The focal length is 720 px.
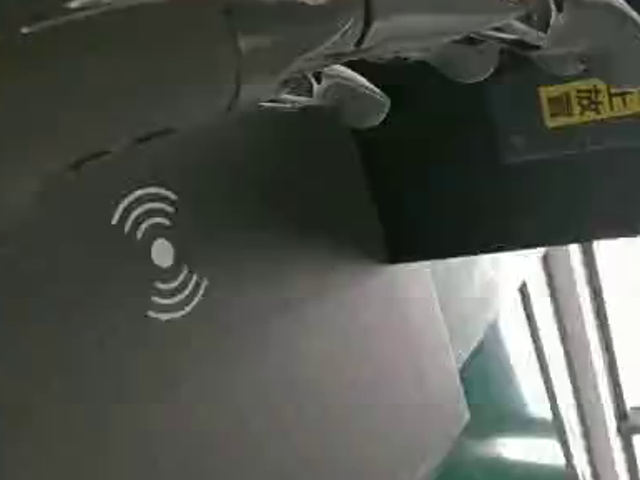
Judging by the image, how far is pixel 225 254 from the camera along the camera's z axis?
253mm

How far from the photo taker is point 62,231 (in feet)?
0.673

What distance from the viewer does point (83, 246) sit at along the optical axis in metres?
0.210

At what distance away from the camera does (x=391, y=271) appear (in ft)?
1.103

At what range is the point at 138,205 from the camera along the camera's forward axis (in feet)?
0.747

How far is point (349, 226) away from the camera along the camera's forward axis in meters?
0.316

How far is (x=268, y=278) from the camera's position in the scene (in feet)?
0.879

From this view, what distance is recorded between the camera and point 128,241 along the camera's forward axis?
222 mm
